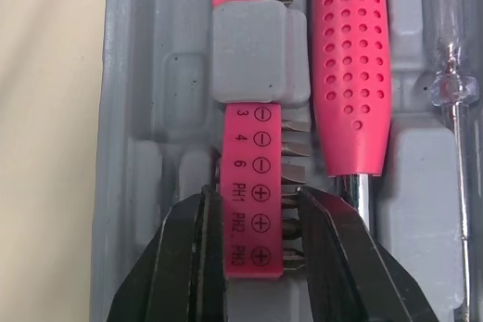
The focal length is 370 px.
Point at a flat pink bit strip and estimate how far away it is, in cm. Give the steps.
Location: (250, 160)
Opposite edges: (250, 103), (252, 277)
Size in the image = √((252 - 250)² + (277 - 103)²) = 174 px
Actual size ≈ 4.6 cm
Distance from the camera = focal length × actual size / size in the image = 370 × 4.6 / 174 = 9.8 cm
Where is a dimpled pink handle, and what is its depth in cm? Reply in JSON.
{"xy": [349, 57], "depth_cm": 9.6}
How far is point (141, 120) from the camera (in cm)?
10.8
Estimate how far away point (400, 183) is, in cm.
9.5
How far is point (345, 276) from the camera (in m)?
0.063
